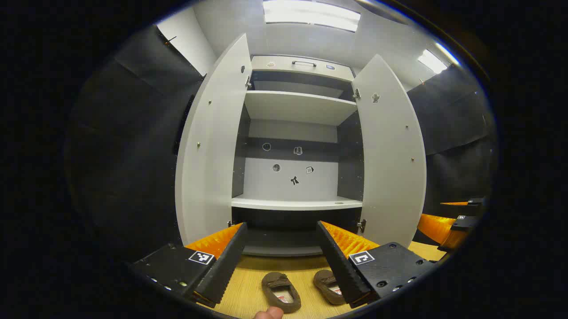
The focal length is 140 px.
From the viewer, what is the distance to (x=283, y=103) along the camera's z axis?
0.537 metres

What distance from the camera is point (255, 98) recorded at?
502mm

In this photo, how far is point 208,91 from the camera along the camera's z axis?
0.201 metres

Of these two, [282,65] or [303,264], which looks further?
[282,65]

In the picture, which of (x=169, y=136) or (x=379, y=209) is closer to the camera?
(x=379, y=209)

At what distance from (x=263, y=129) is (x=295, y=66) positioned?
15.40 inches

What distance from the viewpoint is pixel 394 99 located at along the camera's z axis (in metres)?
0.250

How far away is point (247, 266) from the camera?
38.4 centimetres

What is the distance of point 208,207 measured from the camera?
0.790 ft

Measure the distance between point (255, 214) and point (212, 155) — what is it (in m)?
0.445

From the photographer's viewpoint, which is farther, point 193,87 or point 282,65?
point 193,87

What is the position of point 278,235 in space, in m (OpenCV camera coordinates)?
(-0.021, 0.352, 0.522)

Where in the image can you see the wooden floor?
[248, 288]

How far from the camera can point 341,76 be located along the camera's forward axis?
496 millimetres

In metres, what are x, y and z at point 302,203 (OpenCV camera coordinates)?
(0.068, 0.163, 0.460)

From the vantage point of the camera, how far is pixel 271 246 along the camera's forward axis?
417 millimetres

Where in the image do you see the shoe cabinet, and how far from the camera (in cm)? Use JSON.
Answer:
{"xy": [295, 145], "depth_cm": 69.4}

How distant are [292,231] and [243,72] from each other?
2.455 ft

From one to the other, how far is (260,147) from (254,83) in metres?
0.373
